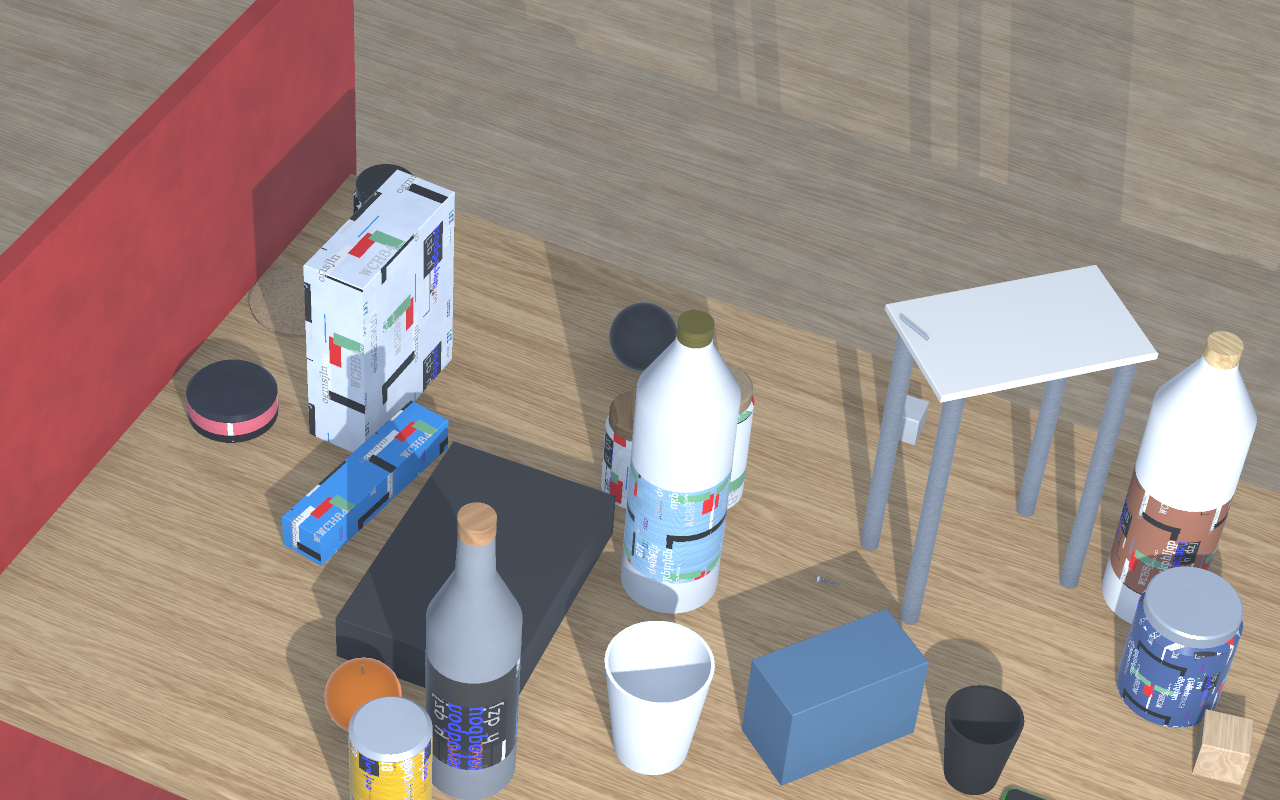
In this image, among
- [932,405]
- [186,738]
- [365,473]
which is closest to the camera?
[186,738]

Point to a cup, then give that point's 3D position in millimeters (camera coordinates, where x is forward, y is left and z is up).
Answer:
(658, 677), at (2171, -16, -234)

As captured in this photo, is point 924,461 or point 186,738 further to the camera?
point 924,461

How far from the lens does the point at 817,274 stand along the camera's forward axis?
142.62 inches

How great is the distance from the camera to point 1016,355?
2.128 m

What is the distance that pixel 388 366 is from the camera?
2.371m

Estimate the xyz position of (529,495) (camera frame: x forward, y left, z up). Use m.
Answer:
(2.310, 0.099, -0.086)

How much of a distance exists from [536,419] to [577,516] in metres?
0.185

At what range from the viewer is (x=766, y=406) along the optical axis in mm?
2487

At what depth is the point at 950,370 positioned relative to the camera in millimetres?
2110

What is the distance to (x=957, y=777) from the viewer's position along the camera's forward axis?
215.2cm

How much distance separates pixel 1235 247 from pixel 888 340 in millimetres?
572

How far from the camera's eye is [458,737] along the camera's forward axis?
2.071 m

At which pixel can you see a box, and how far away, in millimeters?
(530, 558), 2256 millimeters

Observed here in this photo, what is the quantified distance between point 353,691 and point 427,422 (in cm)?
34.1

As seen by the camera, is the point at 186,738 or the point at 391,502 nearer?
the point at 186,738

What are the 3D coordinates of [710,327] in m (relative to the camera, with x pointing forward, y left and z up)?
(2.100, -0.058, 0.059)

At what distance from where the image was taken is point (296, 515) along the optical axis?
7.522ft

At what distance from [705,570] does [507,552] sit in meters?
0.175
